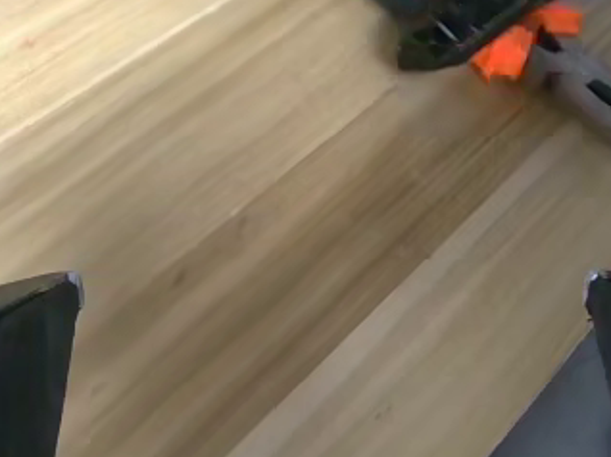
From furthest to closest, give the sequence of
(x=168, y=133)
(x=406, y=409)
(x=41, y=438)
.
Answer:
(x=168, y=133), (x=406, y=409), (x=41, y=438)

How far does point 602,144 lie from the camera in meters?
0.297

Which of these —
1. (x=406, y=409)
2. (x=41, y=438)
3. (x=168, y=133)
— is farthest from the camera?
(x=168, y=133)

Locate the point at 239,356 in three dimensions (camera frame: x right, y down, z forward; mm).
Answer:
(-20, 39, 230)

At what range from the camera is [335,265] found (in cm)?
25.2

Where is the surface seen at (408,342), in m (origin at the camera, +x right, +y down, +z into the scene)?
(0.032, 0.036, 0.240)

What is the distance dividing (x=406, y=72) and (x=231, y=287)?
12.2 cm

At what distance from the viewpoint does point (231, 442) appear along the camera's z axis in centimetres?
21.5

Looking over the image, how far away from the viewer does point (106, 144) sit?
0.268 metres

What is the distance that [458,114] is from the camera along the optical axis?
0.973 feet

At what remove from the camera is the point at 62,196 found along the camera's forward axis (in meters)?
0.254

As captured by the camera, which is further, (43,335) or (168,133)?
(168,133)

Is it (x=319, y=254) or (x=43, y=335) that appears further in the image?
(x=319, y=254)

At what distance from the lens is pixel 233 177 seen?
26.7 centimetres

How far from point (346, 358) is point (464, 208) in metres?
0.074

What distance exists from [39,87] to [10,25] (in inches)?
1.42

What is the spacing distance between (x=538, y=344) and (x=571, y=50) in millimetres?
128

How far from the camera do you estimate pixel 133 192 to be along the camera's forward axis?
25.8cm

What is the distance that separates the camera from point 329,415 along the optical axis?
0.735 ft

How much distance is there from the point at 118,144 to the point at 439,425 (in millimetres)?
145

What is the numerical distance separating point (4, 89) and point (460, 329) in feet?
0.605

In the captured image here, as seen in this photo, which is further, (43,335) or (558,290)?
(558,290)

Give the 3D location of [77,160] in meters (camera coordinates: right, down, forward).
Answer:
(-0.080, -0.024, 0.263)
